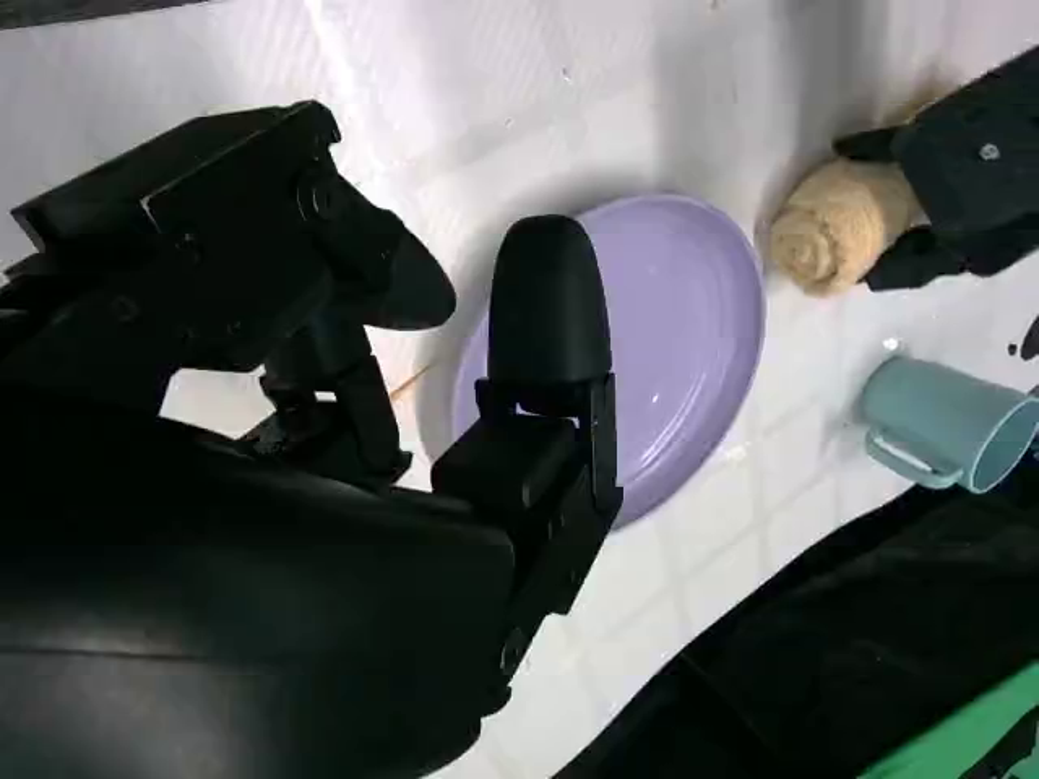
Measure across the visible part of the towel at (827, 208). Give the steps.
Real span ≈ 5.5 cm
Edges: (801, 182), (878, 259)
Span in the image = √((878 - 801)² + (259 - 182)²) = 109 px
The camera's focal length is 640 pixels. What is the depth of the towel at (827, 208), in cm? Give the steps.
Depth = focal length · real span / span in the image = 640 · 5.5 / 109 = 32.3 cm
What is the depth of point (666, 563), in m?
0.426
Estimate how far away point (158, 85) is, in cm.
20.3
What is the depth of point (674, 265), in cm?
31.7
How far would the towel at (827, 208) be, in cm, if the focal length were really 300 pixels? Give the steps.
Depth = focal length · real span / span in the image = 300 · 5.5 / 109 = 15.1 cm
